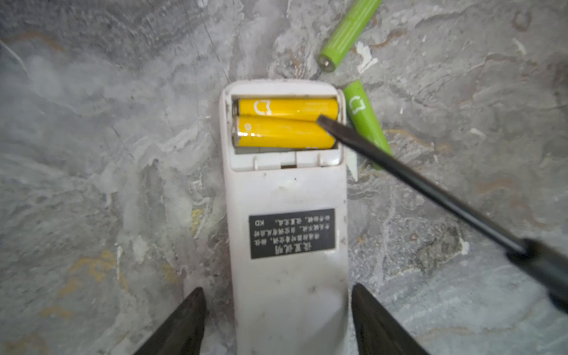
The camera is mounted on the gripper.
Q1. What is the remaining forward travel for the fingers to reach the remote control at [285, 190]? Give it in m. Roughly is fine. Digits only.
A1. 0.01

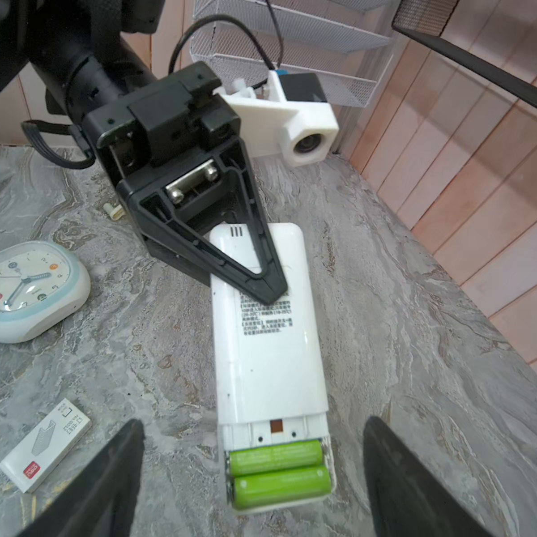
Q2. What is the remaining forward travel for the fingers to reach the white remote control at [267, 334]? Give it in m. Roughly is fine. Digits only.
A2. 0.06

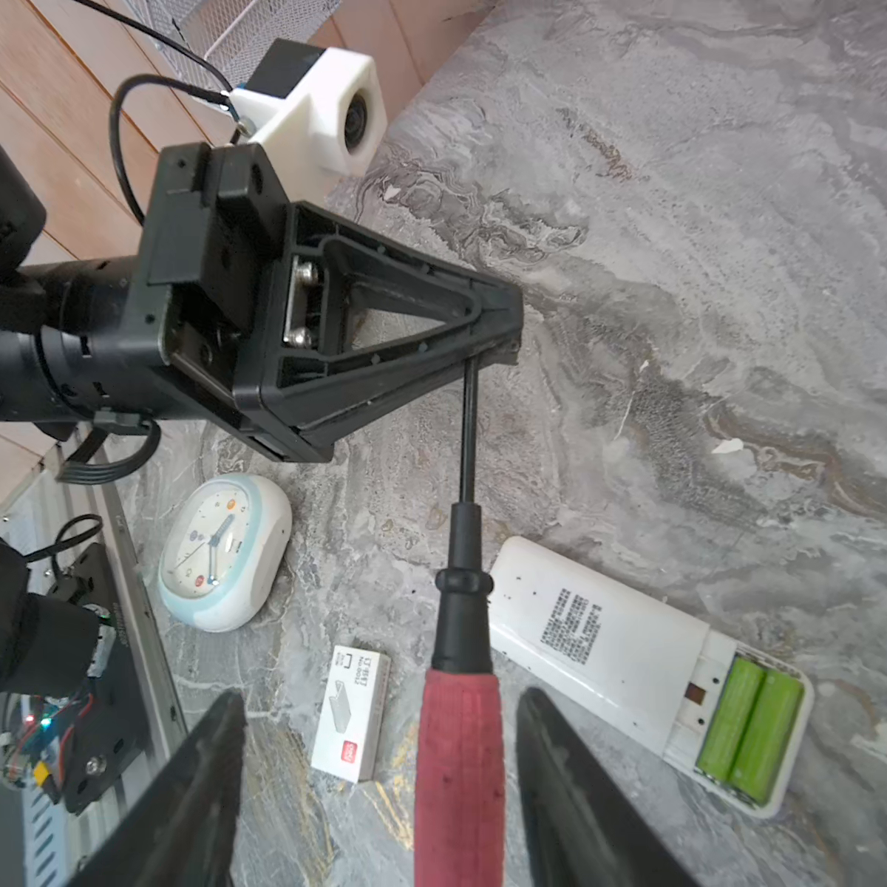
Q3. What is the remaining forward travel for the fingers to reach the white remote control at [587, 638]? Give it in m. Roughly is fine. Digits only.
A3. 0.10

